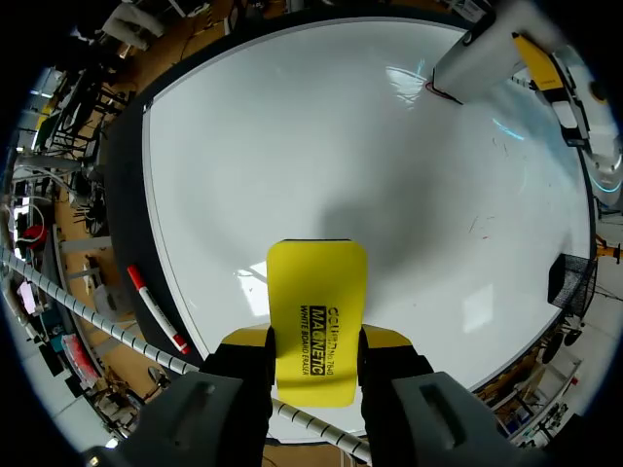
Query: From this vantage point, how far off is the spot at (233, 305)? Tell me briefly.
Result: Seen from the camera, the spot at (233, 305) lies at a depth of 19.2 cm.
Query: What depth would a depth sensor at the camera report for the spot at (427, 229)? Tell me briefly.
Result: The spot at (427, 229) lies at roughly 17.5 cm from the camera.
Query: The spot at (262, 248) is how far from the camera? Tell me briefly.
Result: The spot at (262, 248) appears at a camera distance of 18.5 cm.
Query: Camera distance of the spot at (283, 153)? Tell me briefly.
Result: The spot at (283, 153) appears at a camera distance of 17.7 cm.
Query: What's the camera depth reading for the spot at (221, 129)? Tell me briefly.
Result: Seen from the camera, the spot at (221, 129) lies at a depth of 17.9 cm.
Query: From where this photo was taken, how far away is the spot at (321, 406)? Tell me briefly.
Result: The spot at (321, 406) appears at a camera distance of 9.1 cm.
